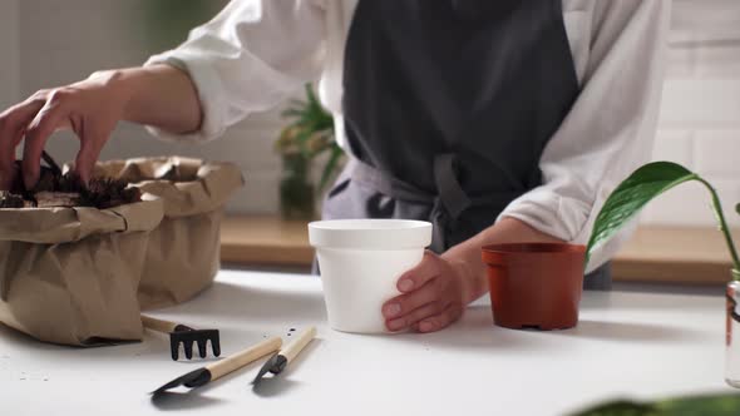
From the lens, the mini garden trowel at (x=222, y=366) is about 1.37 metres away.
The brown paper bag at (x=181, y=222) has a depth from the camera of 1.76 metres.
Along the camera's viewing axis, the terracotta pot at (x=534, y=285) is 1.60 metres out.
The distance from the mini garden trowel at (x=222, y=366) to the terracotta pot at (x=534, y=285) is 0.42 metres.
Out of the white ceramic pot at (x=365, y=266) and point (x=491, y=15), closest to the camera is the white ceramic pot at (x=365, y=266).
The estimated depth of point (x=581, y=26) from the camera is 1.99 metres.
